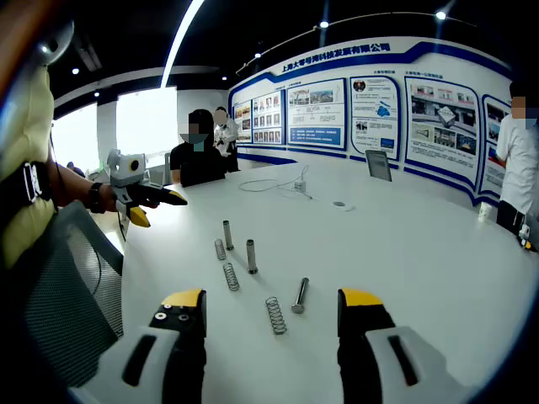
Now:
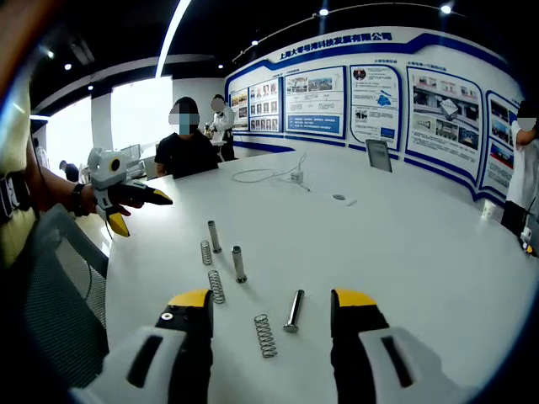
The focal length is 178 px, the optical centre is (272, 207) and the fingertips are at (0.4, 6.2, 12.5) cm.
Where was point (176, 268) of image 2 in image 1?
[191, 263]
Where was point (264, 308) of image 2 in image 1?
[274, 293]
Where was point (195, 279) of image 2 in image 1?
[210, 272]
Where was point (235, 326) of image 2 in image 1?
[247, 310]
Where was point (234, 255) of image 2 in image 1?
[248, 247]
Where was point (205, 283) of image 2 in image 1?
[219, 274]
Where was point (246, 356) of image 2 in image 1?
[257, 335]
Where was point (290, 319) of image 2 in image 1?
[296, 300]
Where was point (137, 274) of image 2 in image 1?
[153, 268]
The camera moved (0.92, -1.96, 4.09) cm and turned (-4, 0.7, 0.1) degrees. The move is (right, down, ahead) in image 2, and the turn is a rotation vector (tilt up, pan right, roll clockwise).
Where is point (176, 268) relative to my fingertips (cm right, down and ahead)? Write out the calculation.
Same point in image 1: (191, 263)
Lens distortion: too large to triangulate
Estimated depth: about 24.6 cm
Right of the camera: about -15.6 cm
Down from the camera: about 9.8 cm
Offset = (right, down, depth) - fingertips = (-15.6, 9.8, 24.6) - (0.4, 6.2, 12.5) = (-16.0, 3.6, 12.1) cm
Would the fingertips close on that exact spot? no
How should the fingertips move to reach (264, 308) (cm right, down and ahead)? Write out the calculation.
Same point in image 1: (274, 293)
Lens distortion: too large to triangulate
Estimated depth: about 19.3 cm
Right of the camera: about -1.0 cm
Down from the camera: about 12.3 cm
Offset = (right, down, depth) - fingertips = (-1.0, 12.3, 19.3) - (0.4, 6.2, 12.5) = (-1.4, 6.1, 6.8) cm
Would the fingertips close on that exact spot? no
